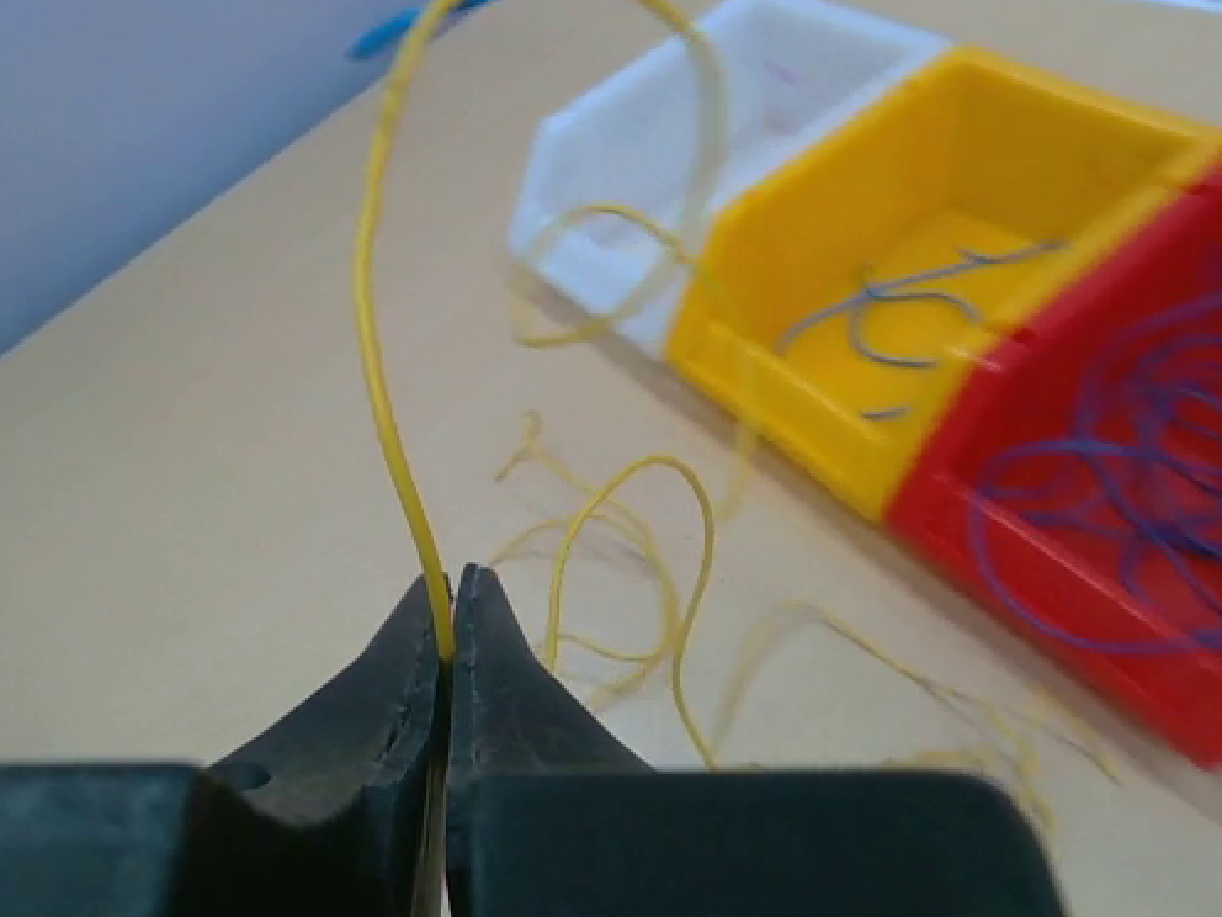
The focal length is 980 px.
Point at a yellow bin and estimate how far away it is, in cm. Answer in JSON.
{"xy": [999, 158], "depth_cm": 41.4}
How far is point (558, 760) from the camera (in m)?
0.078
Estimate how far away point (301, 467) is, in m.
0.481
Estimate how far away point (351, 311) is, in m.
0.546
